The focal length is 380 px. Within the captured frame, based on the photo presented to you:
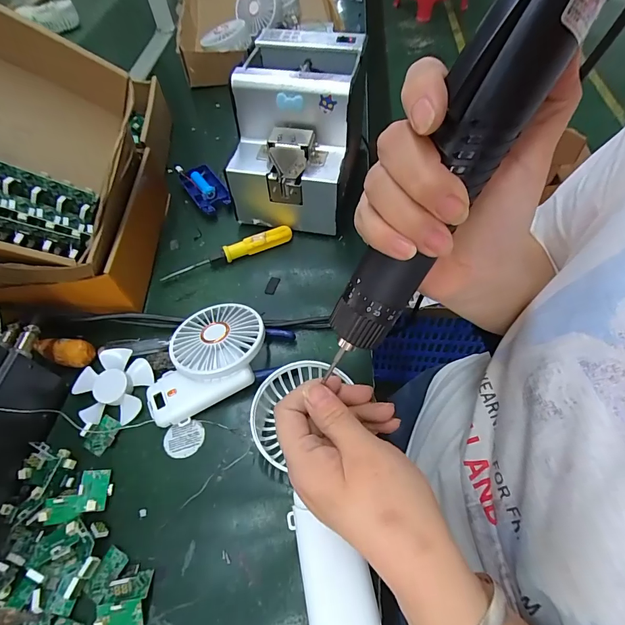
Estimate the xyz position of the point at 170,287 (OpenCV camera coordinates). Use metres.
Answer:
(-0.159, -0.028, 0.427)

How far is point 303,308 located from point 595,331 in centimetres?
24.9

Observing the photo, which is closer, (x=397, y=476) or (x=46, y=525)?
(x=397, y=476)

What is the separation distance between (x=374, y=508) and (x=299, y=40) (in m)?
0.47

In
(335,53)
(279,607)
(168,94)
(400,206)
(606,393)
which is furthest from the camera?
(168,94)

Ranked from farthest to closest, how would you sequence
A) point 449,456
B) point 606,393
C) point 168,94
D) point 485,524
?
point 168,94 → point 449,456 → point 485,524 → point 606,393

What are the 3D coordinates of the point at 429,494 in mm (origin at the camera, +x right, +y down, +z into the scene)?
(63, 98, 204)

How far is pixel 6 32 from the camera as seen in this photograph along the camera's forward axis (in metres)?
0.34

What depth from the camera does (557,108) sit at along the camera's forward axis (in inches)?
6.94

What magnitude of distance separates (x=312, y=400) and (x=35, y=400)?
284 mm

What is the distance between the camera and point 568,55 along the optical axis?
0.16m

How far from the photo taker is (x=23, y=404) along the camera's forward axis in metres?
0.35

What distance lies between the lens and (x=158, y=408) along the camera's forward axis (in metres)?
0.33

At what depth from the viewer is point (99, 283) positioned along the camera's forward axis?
14.00 inches

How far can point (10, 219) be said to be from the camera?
1.010ft

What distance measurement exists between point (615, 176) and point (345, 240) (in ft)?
0.85

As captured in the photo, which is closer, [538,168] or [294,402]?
[538,168]

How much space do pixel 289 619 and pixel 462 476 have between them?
164 mm

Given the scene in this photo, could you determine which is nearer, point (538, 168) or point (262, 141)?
point (538, 168)

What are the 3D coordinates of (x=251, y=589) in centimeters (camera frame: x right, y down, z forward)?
(-4.3, 19.6, 27.0)

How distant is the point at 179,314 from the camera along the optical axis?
0.40 meters

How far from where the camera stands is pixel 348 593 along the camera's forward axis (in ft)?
0.80

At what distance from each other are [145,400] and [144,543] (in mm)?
112
